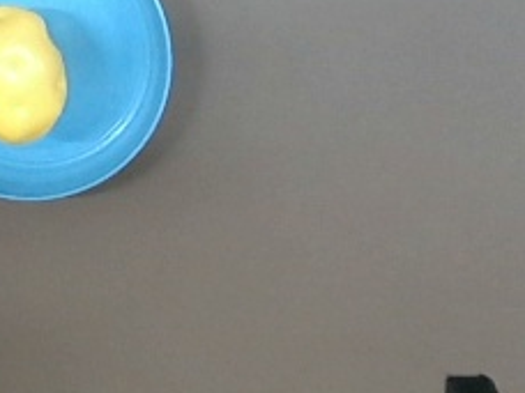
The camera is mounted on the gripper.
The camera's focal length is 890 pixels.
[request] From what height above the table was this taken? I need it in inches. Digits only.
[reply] 24.1
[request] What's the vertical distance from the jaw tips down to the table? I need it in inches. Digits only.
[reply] 18.2
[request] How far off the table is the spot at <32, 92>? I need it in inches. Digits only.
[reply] 2.2
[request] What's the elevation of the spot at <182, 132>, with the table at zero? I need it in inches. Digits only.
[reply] 0.0
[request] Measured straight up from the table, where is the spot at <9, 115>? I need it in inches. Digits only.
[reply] 2.3
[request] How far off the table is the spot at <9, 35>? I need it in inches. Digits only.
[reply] 2.0
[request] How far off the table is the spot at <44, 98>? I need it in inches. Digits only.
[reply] 2.1
